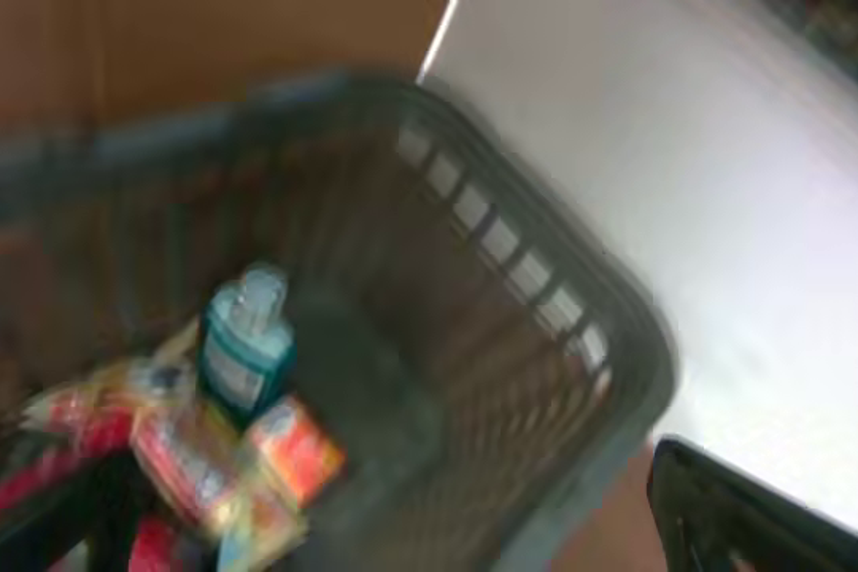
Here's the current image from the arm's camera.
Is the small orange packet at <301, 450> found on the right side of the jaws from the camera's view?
nope
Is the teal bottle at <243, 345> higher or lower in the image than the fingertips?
higher
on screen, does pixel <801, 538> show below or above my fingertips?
below
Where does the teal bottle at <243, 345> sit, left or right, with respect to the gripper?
left
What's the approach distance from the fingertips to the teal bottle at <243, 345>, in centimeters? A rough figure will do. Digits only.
23
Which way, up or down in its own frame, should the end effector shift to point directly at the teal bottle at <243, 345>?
down
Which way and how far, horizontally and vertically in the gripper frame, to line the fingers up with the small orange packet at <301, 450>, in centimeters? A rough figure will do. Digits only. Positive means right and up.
[-8, -24]
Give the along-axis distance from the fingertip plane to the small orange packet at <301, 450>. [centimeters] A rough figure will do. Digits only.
26
